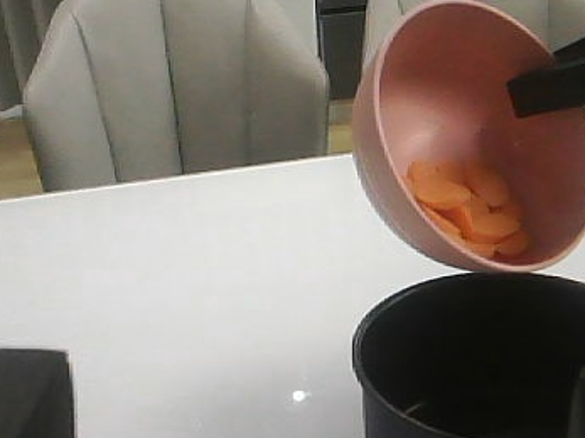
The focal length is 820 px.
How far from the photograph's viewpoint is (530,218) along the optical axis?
0.415 m

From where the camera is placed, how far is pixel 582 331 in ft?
1.578

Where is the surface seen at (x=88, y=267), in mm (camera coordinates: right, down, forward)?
(-185, 44, 762)

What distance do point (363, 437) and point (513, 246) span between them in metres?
0.174

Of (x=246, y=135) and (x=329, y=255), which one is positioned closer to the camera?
(x=329, y=255)

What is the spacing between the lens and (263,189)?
2.981 ft

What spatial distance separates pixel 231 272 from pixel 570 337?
33.1 cm

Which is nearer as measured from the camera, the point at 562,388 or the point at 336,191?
the point at 562,388

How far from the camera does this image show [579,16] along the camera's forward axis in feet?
4.628

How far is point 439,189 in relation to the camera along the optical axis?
0.417m

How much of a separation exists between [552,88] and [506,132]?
0.038 meters

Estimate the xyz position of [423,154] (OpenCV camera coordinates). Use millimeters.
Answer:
(69, -34, 428)

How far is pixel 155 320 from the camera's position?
2.186 feet

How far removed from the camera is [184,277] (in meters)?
0.732

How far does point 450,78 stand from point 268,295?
0.315 m

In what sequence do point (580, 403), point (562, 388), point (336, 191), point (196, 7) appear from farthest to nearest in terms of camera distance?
point (196, 7) > point (336, 191) > point (562, 388) > point (580, 403)

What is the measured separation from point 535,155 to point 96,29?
108.7 centimetres

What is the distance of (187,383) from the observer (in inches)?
22.89

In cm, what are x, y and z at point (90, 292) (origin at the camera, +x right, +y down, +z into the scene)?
(-17.3, 6.3, 71.9)

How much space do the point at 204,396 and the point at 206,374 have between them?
0.027 m

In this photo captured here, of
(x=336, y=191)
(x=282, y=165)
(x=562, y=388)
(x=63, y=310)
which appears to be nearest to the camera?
(x=562, y=388)

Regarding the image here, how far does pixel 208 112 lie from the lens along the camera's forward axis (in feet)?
4.707

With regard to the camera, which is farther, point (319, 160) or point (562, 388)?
point (319, 160)
